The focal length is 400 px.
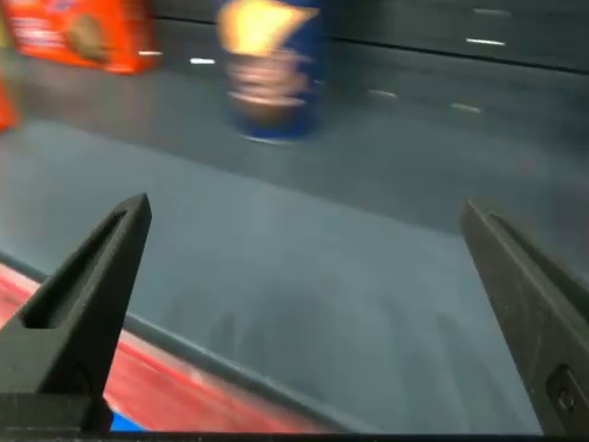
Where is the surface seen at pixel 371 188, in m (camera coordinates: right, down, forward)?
(0.057, -0.024, 0.297)

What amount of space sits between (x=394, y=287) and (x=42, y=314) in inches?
7.37

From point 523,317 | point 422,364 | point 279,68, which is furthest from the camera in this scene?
point 279,68

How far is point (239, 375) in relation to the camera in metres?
0.18

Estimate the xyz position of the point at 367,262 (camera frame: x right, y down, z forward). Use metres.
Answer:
(0.044, 0.025, 0.243)

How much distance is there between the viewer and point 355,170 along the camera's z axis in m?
0.31

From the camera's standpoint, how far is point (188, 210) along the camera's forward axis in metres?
0.27

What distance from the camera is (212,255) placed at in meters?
0.24

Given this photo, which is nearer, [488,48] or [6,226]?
[6,226]

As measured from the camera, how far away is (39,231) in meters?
0.25

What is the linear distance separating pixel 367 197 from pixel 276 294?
108mm

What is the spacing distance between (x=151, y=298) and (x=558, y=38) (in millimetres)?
361

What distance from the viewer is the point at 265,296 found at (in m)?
0.22

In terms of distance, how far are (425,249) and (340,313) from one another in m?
0.08

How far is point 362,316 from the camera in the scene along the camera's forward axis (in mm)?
213

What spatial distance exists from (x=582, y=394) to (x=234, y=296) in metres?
0.17

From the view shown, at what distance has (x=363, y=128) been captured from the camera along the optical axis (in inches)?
14.18

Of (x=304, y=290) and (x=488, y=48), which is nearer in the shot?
(x=304, y=290)

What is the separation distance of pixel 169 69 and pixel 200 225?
27.3 cm

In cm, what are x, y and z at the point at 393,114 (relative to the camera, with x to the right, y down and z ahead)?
(9.3, -9.9, 37.7)

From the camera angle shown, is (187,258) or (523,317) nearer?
(523,317)

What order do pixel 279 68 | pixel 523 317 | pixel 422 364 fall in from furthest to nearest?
pixel 279 68, pixel 422 364, pixel 523 317

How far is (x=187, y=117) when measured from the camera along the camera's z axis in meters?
0.37
